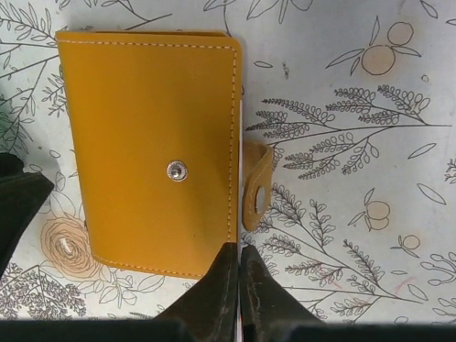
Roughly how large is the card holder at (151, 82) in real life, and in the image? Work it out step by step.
Real size ≈ 10.5 cm
Edges: (153, 33), (192, 277)
Apparent size = √((192 - 153)² + (277 - 33)²) = 247 px
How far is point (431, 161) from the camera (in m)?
0.154
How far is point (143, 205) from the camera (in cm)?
17.7
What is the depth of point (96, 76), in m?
0.159
